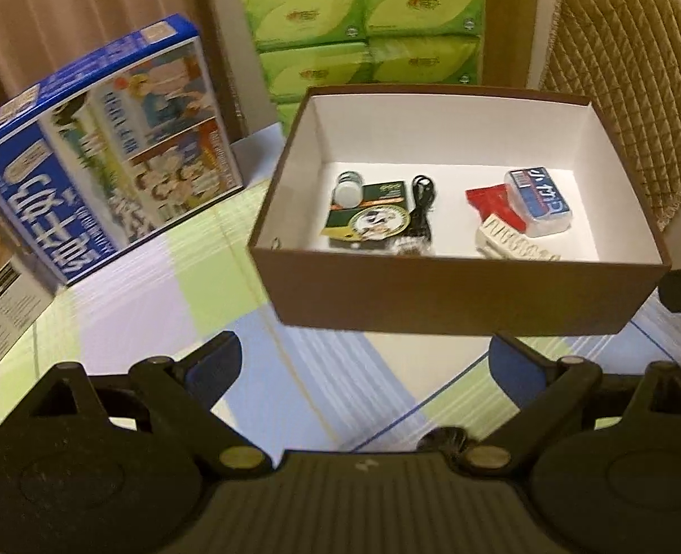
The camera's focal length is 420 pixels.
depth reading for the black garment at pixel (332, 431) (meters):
Black garment not visible
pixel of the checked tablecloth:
(160, 305)
